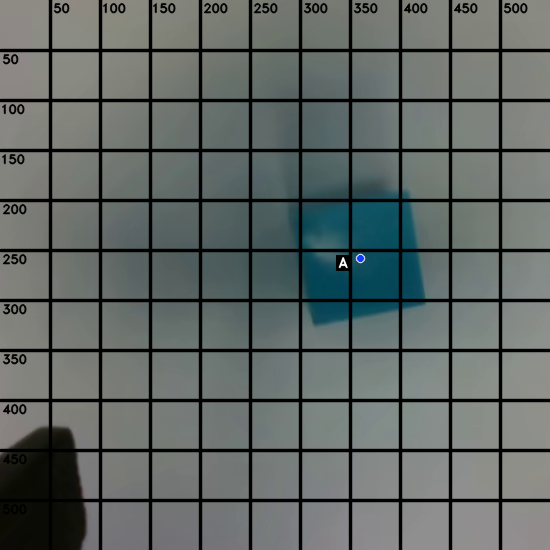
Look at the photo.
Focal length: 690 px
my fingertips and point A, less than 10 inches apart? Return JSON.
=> {"result": true}
